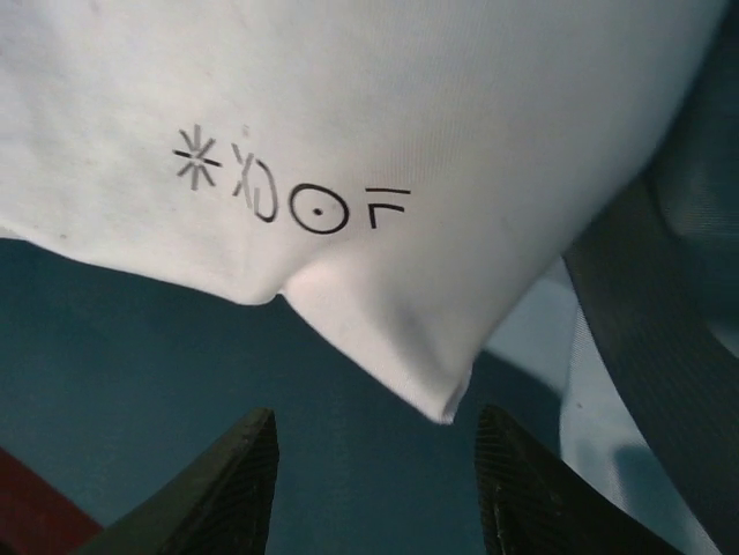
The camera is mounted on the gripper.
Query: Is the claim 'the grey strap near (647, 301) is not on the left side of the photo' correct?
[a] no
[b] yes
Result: b
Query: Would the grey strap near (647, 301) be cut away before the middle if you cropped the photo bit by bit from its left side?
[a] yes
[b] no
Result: b
